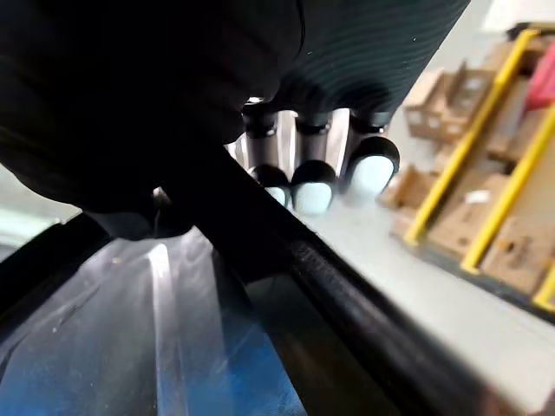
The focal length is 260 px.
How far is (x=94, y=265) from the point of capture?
0.089m

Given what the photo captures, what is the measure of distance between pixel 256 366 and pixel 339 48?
3.69 inches

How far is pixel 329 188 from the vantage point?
12.7cm

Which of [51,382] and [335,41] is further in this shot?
[51,382]

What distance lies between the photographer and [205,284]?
0.089m

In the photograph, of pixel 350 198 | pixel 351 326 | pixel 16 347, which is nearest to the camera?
pixel 351 326

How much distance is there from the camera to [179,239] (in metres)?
0.094

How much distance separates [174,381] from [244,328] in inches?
1.21

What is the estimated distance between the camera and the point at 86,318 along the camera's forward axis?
3.53 inches

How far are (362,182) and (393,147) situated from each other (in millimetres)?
18

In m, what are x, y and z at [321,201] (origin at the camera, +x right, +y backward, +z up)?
(0.026, -0.133, 0.009)

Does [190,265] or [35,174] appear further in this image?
[190,265]

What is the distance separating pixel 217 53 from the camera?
0.163 ft

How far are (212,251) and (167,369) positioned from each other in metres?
0.042

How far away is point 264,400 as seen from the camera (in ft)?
0.268

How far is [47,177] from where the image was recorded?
60 mm

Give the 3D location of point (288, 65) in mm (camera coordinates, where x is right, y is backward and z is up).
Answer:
(4, -62, 36)

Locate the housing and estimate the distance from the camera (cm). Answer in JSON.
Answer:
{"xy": [130, 329], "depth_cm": 9.2}
